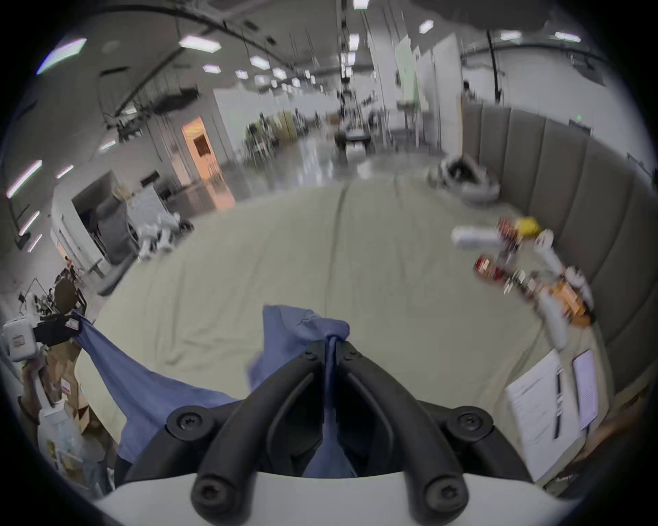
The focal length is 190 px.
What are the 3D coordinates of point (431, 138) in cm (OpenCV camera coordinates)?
(187.6, -229.1, 278.7)

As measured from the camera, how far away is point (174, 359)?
32.4 centimetres

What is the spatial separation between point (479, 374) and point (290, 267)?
1.493 ft

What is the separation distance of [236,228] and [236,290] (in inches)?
14.48

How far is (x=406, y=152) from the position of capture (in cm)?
282.0

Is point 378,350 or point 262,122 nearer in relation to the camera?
point 378,350

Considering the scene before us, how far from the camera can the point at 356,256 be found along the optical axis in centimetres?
45.9

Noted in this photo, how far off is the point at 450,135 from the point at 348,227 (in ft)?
9.183

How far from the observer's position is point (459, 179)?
57.3 cm

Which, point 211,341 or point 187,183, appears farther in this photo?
point 187,183

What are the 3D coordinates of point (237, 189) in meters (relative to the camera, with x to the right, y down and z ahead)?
(-1.770, -1.433, 3.322)

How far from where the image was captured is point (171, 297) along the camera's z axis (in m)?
0.493

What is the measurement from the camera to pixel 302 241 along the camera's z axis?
55.2cm

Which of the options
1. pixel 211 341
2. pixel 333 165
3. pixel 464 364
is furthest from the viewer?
pixel 333 165

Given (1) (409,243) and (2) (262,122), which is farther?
(2) (262,122)

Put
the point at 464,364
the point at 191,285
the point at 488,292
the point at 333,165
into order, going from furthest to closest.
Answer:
the point at 333,165 → the point at 191,285 → the point at 488,292 → the point at 464,364

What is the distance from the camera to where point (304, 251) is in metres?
0.513

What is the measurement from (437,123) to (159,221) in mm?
3719

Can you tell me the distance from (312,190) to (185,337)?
74.0cm

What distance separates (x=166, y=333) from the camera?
38.6 centimetres

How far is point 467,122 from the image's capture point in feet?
1.824

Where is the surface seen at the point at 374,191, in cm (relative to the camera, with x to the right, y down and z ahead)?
(17.1, -27.1, 69.3)

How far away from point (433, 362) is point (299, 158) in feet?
14.899
